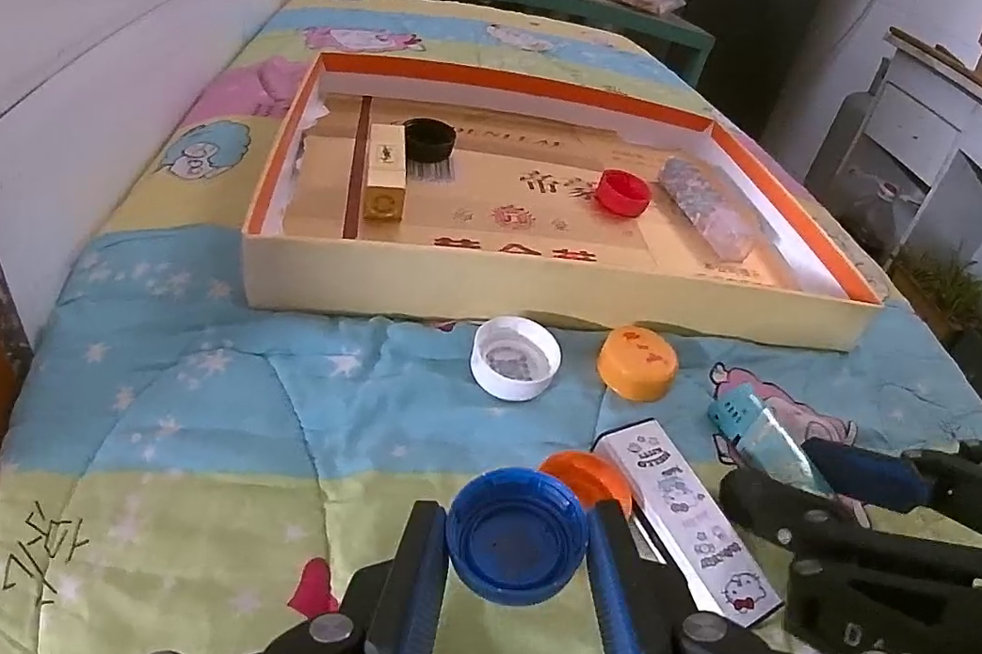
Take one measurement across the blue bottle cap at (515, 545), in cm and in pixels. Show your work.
Physical size ≈ 2.9 cm
Edges: (510, 605), (522, 468)
Size in pixels = sqrt((522 - 510)^2 + (605 - 468)^2) = 138 px
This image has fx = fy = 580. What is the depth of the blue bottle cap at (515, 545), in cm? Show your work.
Depth = focal length * physical size / size in pixels = 580 * 2.9 / 138 = 12.2 cm
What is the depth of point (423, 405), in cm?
18.4
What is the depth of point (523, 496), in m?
0.123
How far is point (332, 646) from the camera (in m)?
0.071
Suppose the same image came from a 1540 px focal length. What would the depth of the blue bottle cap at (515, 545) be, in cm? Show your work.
Depth = focal length * physical size / size in pixels = 1540 * 2.9 / 138 = 32.4 cm
